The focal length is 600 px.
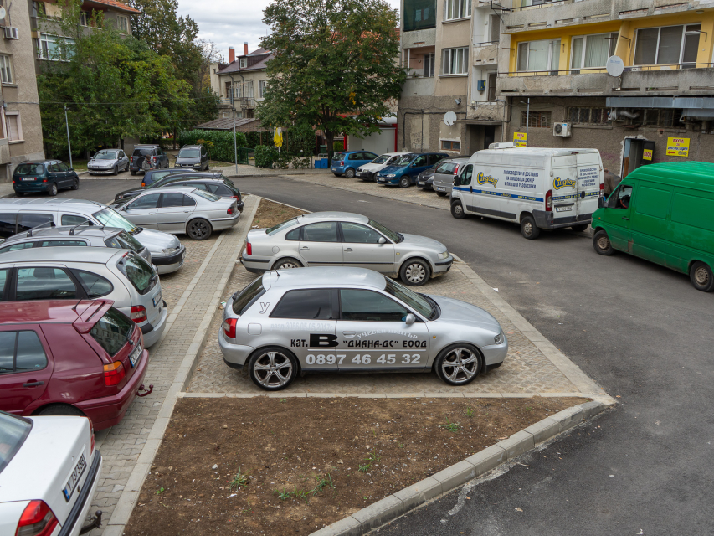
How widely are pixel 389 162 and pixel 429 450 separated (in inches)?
1094

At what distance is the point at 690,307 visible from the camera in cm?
1122

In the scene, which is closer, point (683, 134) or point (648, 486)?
point (648, 486)

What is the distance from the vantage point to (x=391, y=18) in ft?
119

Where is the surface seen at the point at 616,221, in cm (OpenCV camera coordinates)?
(643, -115, 1478)

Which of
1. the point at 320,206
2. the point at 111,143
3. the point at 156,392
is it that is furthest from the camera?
the point at 111,143

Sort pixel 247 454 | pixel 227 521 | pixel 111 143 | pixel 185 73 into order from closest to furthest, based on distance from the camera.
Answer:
pixel 227 521 → pixel 247 454 → pixel 111 143 → pixel 185 73

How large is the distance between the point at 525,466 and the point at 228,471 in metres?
3.00

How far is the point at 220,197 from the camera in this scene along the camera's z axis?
1788cm

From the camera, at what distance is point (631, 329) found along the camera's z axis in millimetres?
10080

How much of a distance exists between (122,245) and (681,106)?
60.0 feet

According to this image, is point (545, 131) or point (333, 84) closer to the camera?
point (545, 131)

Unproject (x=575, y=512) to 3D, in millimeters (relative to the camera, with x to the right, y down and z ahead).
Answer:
(1972, 2202, 5388)

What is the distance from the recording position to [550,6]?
26.1 meters

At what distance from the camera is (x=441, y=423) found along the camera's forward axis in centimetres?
680

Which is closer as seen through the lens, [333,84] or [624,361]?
[624,361]

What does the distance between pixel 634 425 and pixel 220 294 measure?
7.85 meters

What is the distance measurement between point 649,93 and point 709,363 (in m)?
16.0

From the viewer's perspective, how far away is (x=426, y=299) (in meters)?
8.78

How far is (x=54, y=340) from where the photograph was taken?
6033mm

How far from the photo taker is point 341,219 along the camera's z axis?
1246cm

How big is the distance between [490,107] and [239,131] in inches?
994

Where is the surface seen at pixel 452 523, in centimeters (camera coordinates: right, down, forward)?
(84, 225, 526)
